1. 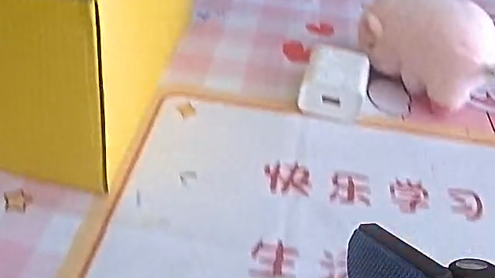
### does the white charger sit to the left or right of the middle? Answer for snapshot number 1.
right

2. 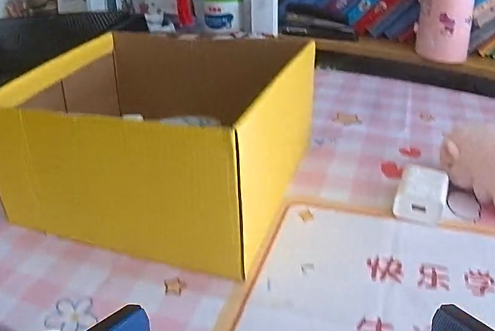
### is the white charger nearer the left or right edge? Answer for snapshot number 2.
right

